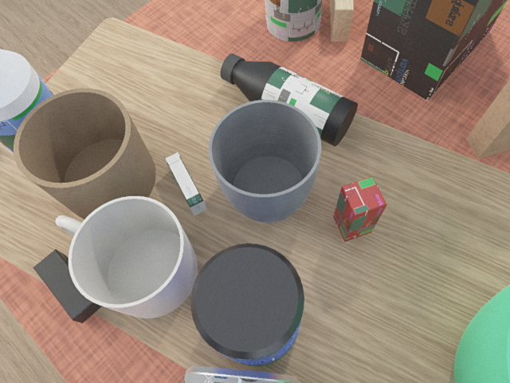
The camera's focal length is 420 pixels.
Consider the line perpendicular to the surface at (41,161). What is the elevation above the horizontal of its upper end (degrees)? 1
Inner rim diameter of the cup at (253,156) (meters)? 0.09
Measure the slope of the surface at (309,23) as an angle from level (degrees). 90
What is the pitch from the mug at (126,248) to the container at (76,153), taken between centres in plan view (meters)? 0.11
